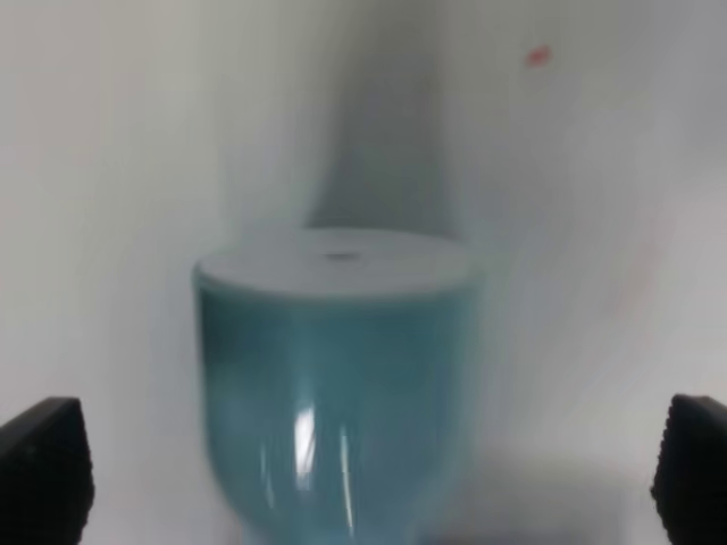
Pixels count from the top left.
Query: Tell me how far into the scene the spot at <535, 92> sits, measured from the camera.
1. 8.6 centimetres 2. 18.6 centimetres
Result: 2
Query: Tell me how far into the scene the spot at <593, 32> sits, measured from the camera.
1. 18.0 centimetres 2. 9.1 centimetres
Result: 1
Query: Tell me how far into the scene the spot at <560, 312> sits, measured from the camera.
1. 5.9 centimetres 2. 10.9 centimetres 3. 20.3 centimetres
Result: 3
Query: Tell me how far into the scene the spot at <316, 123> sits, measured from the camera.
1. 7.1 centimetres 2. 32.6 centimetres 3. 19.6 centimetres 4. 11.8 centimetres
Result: 3
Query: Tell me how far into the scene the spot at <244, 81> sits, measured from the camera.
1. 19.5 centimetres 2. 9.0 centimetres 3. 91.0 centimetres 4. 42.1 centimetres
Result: 1
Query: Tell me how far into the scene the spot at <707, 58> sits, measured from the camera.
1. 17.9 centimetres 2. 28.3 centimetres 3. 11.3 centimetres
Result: 1
